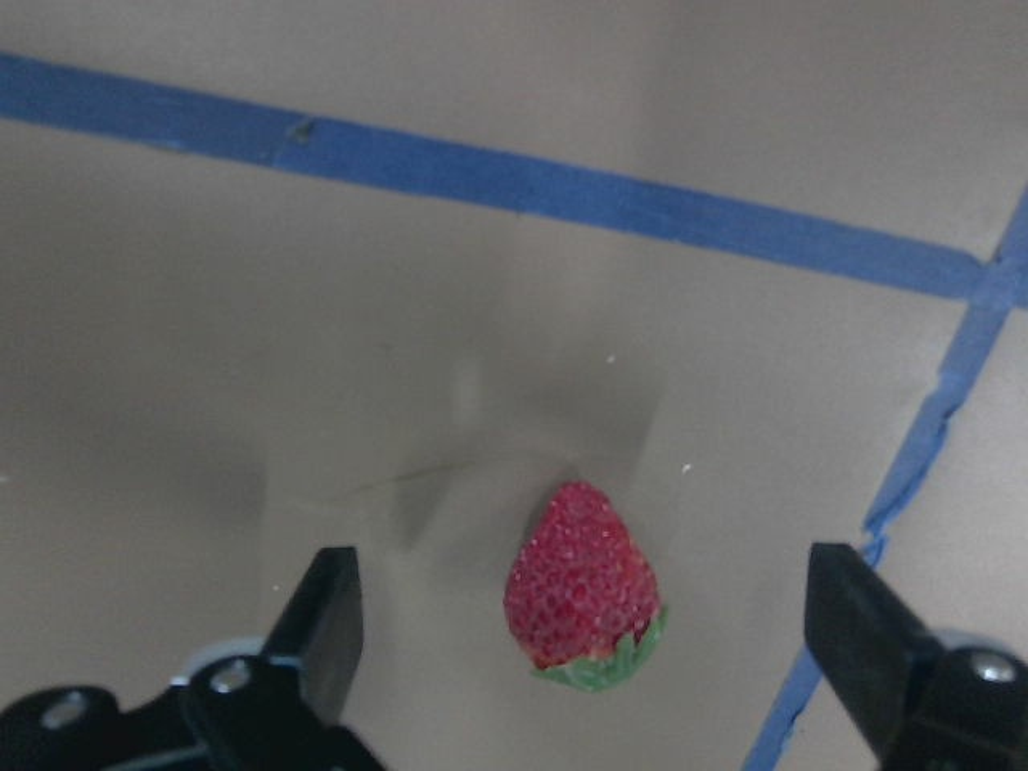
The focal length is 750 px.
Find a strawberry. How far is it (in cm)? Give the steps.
Pixel: (583, 609)
Endpoints: (536, 528), (628, 676)
Apparent size = √((628 − 536)² + (676 − 528)²) = 174 px
Physical size ≈ 3.3 cm
Distance from the camera = focal length × physical size ÷ apparent size = 750 × 3.3 ÷ 174 = 14.2 cm
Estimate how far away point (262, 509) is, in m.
0.155
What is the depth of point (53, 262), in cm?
12.9
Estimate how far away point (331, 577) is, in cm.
13.1
